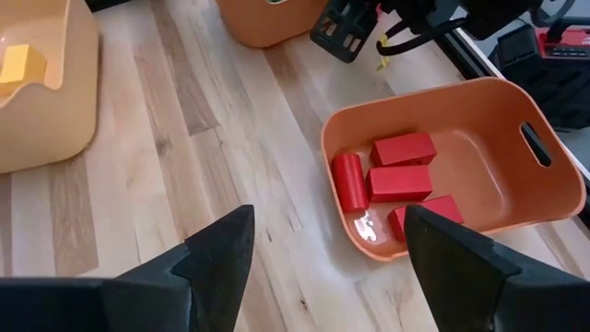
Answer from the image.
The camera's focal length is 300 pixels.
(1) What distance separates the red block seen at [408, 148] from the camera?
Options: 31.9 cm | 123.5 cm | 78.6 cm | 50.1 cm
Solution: 31.9 cm
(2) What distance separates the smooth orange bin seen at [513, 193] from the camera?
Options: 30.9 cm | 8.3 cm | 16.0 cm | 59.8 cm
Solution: 30.9 cm
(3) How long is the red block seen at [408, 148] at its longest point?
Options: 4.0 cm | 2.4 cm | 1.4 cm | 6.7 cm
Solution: 6.7 cm
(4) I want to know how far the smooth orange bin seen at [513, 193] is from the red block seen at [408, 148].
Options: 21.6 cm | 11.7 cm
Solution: 11.7 cm
